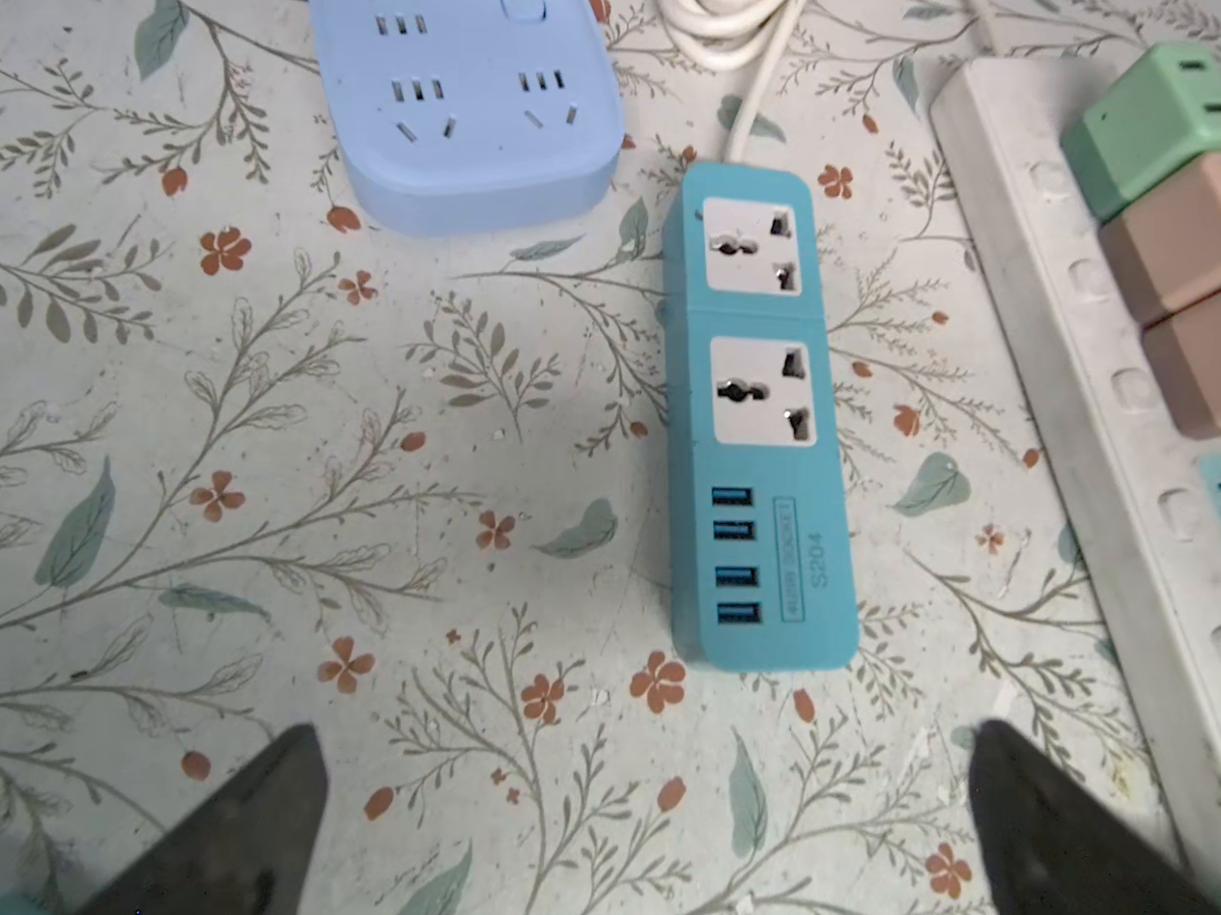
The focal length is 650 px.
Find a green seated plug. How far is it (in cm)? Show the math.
Pixel: (1156, 127)
Edges: (1120, 76), (1176, 172)
Size in the image = √((1176 - 1120)² + (172 - 76)²) = 111 px
Real size ≈ 3.9 cm
Depth = focal length × real size / size in the image = 650 × 3.9 / 111 = 22.8 cm
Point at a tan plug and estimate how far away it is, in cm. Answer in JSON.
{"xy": [1203, 238], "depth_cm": 21.7}
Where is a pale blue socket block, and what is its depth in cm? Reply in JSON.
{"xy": [466, 86], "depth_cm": 22.0}
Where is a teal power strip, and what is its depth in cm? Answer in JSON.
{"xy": [760, 411], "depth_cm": 20.6}
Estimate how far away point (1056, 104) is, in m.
0.274
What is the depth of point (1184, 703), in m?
0.210
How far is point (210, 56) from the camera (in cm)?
24.4
